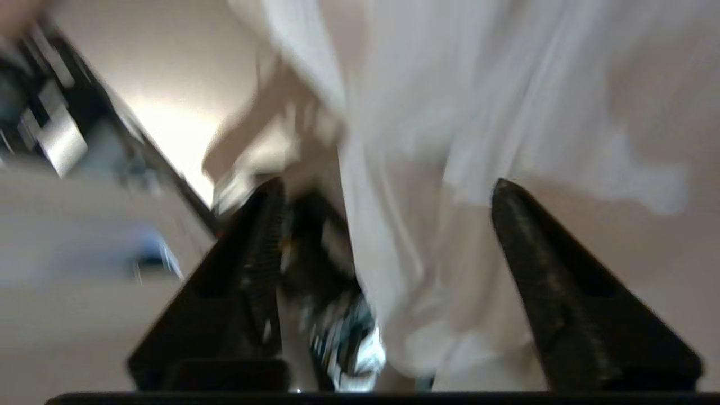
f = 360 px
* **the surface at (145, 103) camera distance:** 128.4 cm.
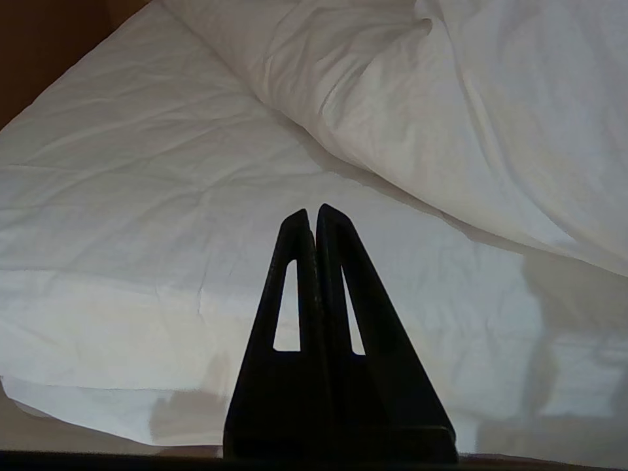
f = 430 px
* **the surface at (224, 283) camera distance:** 44.0 cm.
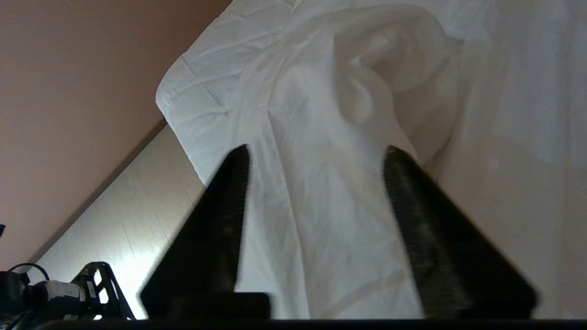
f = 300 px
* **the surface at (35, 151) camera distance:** 146.1 cm.
